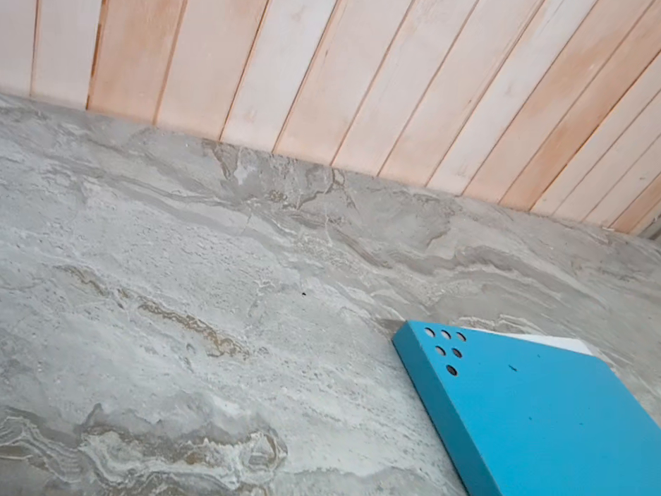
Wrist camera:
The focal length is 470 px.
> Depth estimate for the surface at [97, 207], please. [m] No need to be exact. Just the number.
0.30
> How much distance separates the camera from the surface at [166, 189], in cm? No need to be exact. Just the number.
36
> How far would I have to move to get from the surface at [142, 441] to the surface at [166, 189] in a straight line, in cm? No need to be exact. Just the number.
20
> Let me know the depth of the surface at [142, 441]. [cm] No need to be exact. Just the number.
21
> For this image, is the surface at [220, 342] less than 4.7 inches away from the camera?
nope
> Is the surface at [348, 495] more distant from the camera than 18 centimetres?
yep
